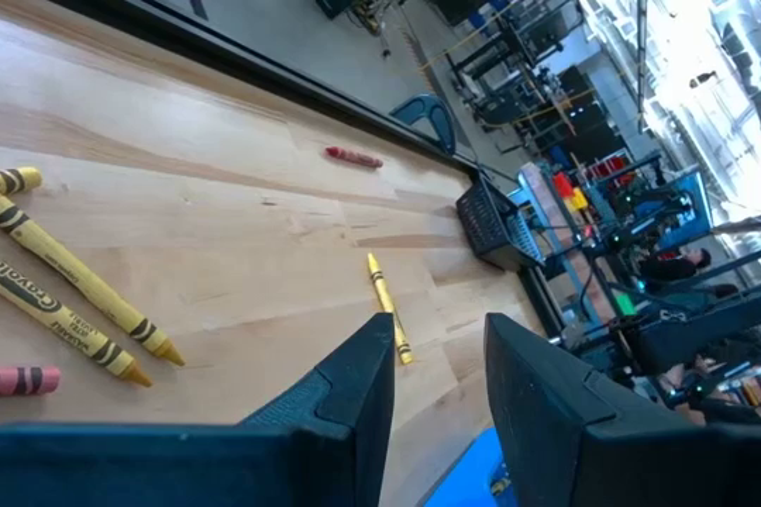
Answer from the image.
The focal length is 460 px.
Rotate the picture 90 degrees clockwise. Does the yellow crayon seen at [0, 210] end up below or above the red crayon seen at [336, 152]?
above
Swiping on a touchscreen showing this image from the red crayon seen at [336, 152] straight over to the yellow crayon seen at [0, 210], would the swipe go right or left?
left
